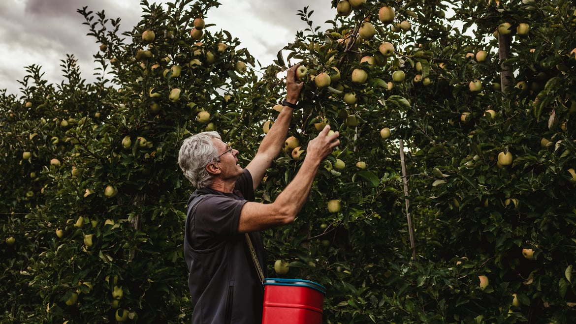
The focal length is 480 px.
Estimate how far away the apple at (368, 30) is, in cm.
241.2
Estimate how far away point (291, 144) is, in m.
2.52
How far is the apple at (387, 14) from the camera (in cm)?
244.3
